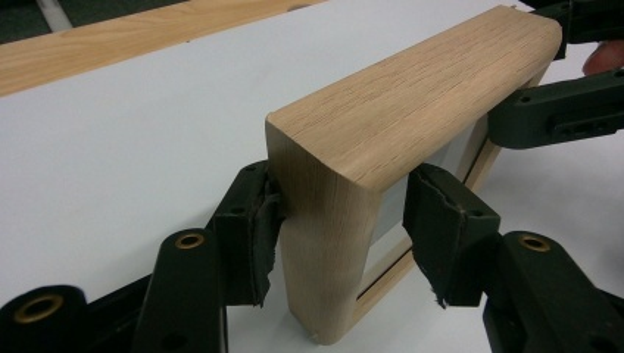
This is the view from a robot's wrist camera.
**the spot at (130, 37) vs the spot at (521, 71), which is further away**
spot at (130, 37)

**Work out how far the spot at (461, 122) is from the camera's viewpoint. Measure in m.**
0.09

**Is it the case that the spot at (295, 36) is closer to the camera than the spot at (434, 22)?**
yes

